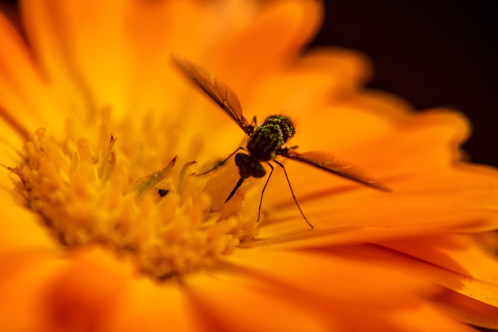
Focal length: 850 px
- the spot at pixel (419, 121) depth: 4.3 cm
- the spot at pixel (9, 39) z distance from camera: 3.8 cm
- the spot at pixel (419, 121) → the spot at pixel (167, 150) length: 1.3 cm
- true distance the spot at pixel (9, 39) to the long-legged fly near (265, 139): 1.2 cm
